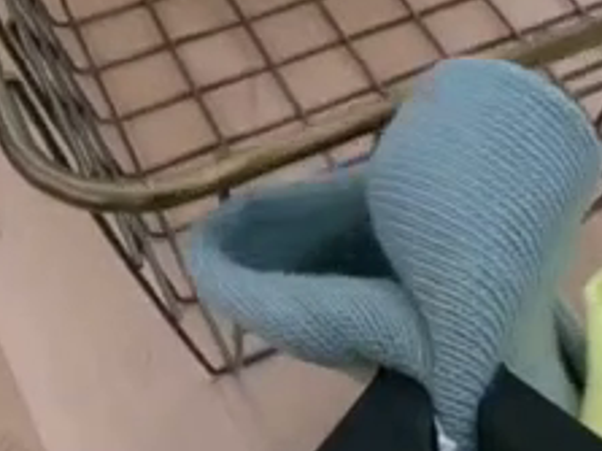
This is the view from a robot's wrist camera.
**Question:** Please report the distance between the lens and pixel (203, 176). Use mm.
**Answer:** 126 mm.

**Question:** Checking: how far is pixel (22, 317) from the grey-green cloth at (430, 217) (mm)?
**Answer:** 180 mm.

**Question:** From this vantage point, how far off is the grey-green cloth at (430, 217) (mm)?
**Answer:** 103 mm.

